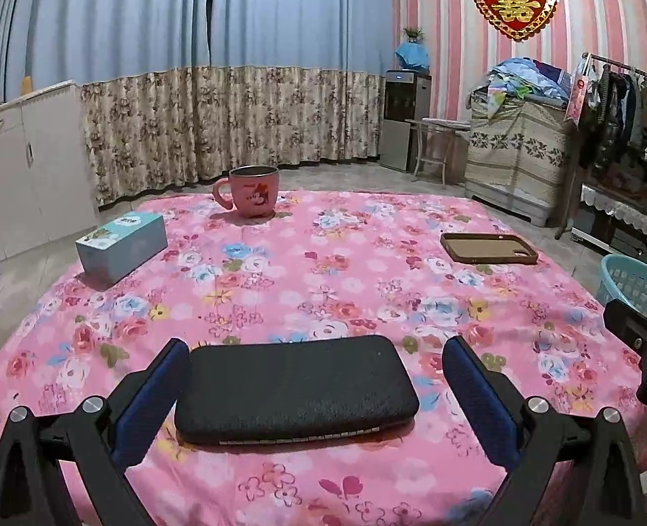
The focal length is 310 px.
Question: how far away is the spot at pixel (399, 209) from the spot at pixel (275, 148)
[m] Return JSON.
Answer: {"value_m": 2.28}

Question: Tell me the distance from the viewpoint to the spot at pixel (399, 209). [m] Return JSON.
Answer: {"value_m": 0.52}

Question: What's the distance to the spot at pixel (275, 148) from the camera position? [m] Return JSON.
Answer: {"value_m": 2.54}

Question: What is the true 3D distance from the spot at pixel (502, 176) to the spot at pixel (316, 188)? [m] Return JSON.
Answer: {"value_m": 1.39}

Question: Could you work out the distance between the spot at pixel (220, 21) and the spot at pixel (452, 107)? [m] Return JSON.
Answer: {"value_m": 2.18}

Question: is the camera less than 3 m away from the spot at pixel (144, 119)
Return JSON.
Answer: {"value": true}

